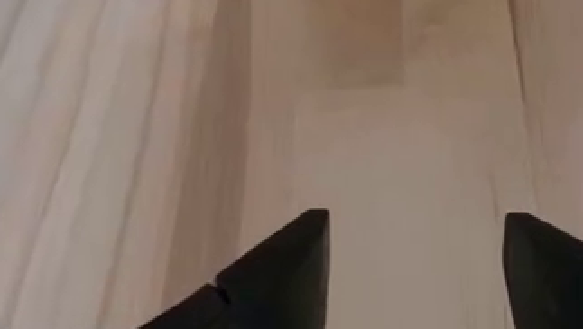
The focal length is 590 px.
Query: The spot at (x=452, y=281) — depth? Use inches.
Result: 7.6 in.
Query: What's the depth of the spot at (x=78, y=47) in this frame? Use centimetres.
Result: 30.3 cm.
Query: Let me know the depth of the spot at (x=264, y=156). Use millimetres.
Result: 239 mm.
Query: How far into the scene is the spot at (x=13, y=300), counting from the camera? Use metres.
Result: 0.242 m.
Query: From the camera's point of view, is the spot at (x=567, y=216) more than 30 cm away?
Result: No.
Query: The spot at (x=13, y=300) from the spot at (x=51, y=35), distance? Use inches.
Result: 5.5 in.
